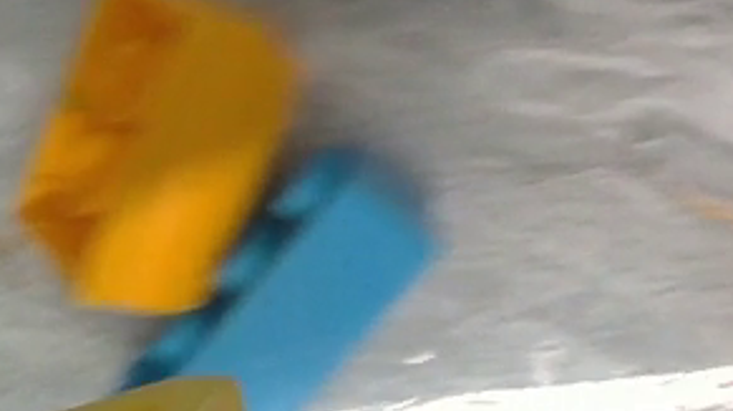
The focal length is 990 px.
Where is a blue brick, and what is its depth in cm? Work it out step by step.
Position in the image: (338, 245)
Endpoints: (229, 256), (348, 357)
Apparent size = √((348 - 229)² + (357 - 256)²) = 156 px
Real size ≈ 2.5 cm
Depth = focal length · real size / apparent size = 990 · 2.5 / 156 = 15.9 cm
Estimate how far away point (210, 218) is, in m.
0.157
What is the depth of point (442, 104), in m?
0.187
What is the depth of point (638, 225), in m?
0.194
